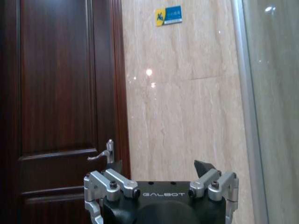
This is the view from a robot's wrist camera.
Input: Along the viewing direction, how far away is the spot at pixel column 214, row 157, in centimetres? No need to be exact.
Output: 66
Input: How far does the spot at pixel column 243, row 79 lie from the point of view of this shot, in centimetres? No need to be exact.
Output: 65
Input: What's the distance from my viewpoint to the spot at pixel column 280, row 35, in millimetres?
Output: 626
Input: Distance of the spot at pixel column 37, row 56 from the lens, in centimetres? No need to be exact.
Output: 86
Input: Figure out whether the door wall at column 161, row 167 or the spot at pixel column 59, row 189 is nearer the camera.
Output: door wall at column 161, row 167
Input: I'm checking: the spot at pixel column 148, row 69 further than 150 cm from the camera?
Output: No
